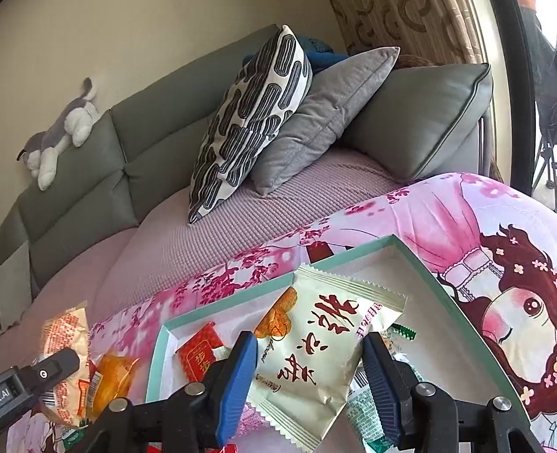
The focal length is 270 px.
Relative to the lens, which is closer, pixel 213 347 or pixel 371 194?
pixel 213 347

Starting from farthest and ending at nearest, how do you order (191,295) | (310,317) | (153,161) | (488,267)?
(153,161) → (191,295) → (488,267) → (310,317)

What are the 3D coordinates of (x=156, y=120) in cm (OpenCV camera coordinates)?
(-48.0, -42.8, 92.5)

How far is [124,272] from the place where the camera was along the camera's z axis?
20.92 inches

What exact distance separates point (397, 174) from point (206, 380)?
0.446 meters

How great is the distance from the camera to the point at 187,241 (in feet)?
1.626

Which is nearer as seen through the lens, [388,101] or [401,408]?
[401,408]

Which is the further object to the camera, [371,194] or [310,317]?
[371,194]

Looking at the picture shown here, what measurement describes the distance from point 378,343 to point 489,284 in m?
0.184

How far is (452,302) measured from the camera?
0.172 m

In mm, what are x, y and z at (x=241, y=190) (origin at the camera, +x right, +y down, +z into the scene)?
(-78, -76, 558)

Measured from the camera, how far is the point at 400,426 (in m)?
0.053

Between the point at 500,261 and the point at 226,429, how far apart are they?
0.281 m

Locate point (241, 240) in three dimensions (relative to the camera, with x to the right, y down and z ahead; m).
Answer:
(-0.060, 0.022, 0.435)

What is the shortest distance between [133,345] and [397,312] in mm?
361

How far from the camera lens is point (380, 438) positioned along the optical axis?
115 millimetres

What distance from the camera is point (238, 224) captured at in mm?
475

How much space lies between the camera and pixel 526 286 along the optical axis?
6.51 inches

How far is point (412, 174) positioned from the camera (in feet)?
1.328

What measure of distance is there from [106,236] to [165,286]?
2.317 feet

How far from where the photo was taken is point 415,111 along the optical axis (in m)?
0.402

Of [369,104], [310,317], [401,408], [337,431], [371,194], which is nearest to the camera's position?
[401,408]

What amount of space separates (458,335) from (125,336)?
0.429 m
